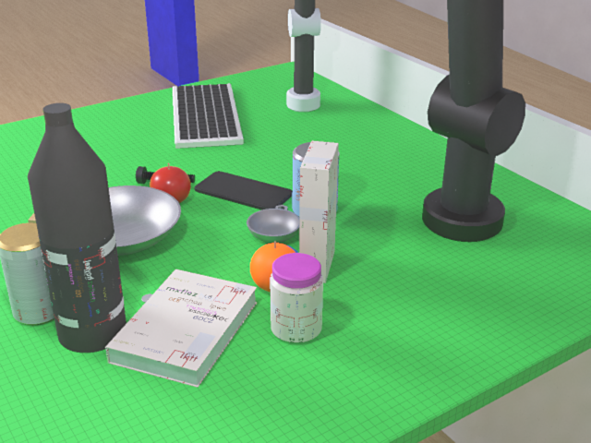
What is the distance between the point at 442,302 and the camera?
1.081m

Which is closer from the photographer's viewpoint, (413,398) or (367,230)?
(413,398)

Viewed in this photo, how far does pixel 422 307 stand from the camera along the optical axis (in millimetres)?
1070

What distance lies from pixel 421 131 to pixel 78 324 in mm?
861

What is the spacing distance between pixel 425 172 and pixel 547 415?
545 mm

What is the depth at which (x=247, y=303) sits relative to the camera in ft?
3.428

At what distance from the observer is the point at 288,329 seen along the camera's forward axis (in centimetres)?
98.7

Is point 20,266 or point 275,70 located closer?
point 20,266

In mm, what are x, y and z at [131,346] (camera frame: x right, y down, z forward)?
(-200, 152, 956)

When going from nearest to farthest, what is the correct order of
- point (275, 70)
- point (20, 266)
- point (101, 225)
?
point (101, 225)
point (20, 266)
point (275, 70)

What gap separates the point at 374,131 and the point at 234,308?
2.199 feet

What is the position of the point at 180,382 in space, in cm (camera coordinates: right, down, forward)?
(-13.7, 19.3, 93.9)

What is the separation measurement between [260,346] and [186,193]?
0.386 meters

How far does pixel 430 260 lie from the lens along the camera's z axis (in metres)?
1.170

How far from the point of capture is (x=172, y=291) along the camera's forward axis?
105.6 centimetres

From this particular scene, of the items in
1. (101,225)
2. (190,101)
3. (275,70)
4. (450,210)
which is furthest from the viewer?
(275,70)

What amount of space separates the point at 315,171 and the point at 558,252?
42.1 cm

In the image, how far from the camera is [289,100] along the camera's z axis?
1.659m

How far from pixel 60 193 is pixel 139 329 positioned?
21.3cm

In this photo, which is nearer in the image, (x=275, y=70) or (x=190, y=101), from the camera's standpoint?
(x=190, y=101)

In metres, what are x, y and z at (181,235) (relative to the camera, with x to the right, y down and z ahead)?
(-0.178, 0.022, 1.228)

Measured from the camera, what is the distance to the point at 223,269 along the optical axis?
3.769ft

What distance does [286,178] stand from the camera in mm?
1397
